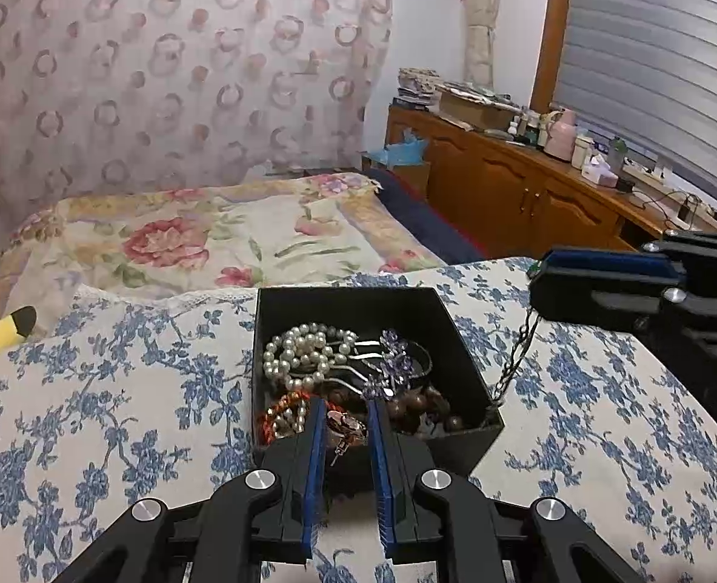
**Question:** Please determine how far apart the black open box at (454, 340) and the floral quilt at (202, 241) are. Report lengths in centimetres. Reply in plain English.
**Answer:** roughly 88.3 cm

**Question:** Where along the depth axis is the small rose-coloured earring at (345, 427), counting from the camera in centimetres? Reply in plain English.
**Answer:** The small rose-coloured earring at (345, 427) sits about 18.1 cm away.

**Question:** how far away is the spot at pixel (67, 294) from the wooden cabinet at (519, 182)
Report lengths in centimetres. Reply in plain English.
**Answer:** About 162.2 cm apart.

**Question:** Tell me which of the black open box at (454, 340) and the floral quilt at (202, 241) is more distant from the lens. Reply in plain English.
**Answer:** Probably the floral quilt.

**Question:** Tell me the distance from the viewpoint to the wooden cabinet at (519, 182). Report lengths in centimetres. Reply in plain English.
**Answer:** Looks like 144.3 cm.

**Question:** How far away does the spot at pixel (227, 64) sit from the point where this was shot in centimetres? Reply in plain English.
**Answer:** 155.8 cm from the camera.

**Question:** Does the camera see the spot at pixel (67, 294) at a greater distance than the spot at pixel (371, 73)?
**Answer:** no

